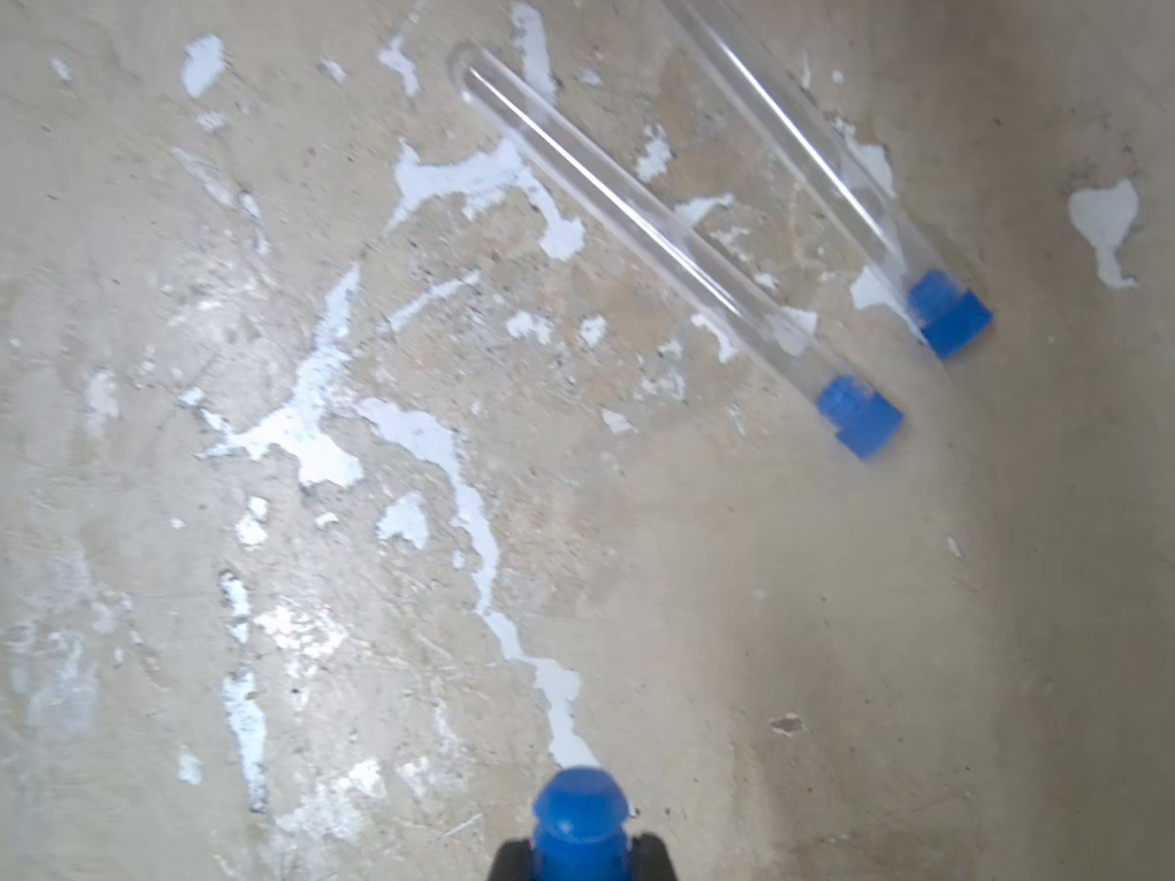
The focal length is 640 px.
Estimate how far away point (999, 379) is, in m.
0.192
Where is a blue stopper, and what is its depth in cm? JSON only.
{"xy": [583, 845], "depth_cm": 8.4}
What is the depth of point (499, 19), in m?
0.191
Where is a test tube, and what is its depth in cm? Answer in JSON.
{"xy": [722, 294], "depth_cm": 19.1}
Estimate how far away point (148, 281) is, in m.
0.193
